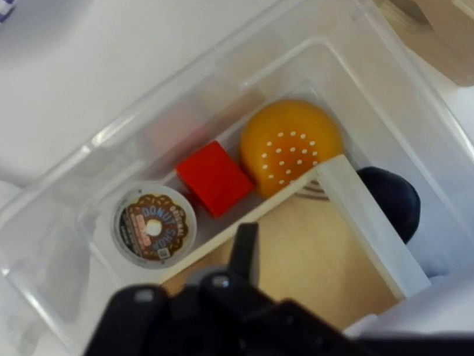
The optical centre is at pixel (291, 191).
- Assuming the axes x right, y up, z backward, what is the location of the coffee pod in cm relative to the camera?
= (-7.8, -2.0, -24.1)
- Identify the orange bun and give its position relative to the camera as x, y, z in cm, using the axes x right, y up, z backward.
= (-0.1, 2.8, -26.9)
